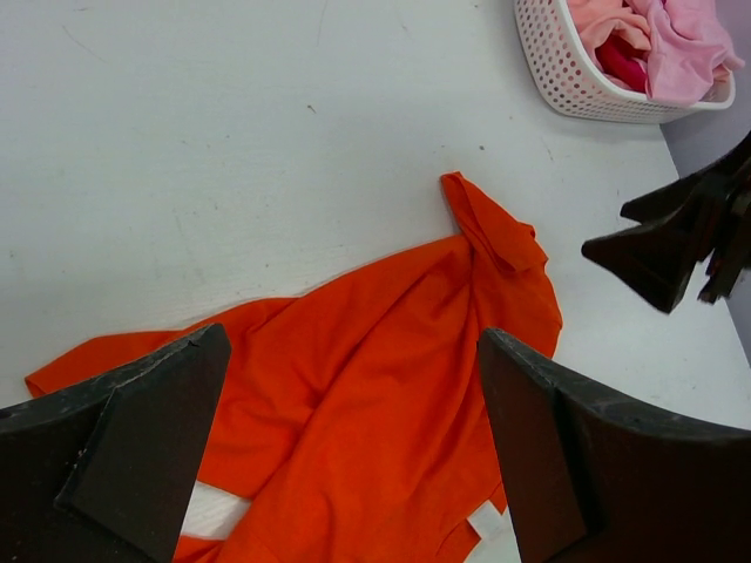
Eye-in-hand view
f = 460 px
| depth at the orange-red fabric at (350, 428) (inches) | 14 |
